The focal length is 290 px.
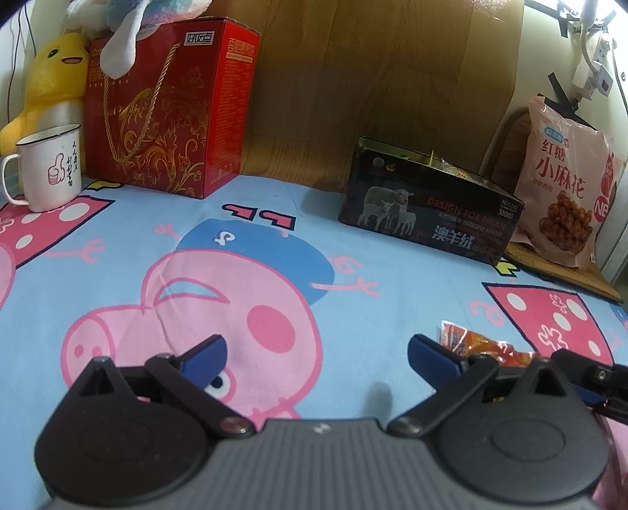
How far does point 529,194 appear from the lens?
34.3 cm

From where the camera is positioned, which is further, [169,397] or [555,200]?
[555,200]

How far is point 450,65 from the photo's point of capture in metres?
0.293

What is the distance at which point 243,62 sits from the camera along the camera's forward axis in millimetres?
259

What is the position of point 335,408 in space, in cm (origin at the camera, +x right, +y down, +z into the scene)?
(0.7, 7.1, 13.7)

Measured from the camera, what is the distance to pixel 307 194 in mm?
353

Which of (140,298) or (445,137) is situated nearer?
(140,298)

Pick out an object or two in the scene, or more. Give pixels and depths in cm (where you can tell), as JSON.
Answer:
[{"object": "white mug", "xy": [49, 167]}, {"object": "red gift box", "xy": [165, 114], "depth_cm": 24.5}, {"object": "open black tin box", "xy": [427, 214], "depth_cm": 29.0}, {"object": "wooden panel", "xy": [372, 79], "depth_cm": 32.2}, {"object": "packet", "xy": [476, 347]}, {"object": "large pink snack bag", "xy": [563, 188], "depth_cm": 31.0}]

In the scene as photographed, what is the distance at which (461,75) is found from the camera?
0.983 feet

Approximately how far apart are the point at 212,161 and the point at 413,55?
0.290 meters

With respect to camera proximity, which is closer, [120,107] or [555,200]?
[120,107]

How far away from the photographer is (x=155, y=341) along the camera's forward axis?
0.143 metres

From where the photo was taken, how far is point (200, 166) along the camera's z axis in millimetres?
277

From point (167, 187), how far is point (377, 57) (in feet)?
1.014

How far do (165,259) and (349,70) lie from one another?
31.9 cm

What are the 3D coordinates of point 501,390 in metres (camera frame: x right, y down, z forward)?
(0.063, 0.043, 0.082)

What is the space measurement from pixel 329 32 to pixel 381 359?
379 millimetres

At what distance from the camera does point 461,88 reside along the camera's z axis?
31.2cm
